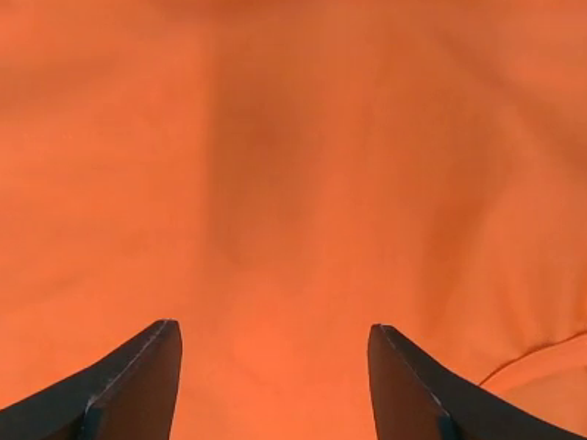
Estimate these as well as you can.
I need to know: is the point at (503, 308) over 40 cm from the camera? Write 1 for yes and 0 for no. 0
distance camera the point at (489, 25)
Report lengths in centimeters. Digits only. 23.1
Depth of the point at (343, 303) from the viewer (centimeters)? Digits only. 25.4
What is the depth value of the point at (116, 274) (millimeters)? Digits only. 256
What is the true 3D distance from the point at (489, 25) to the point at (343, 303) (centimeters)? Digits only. 12.7
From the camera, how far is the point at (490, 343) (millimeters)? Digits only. 253
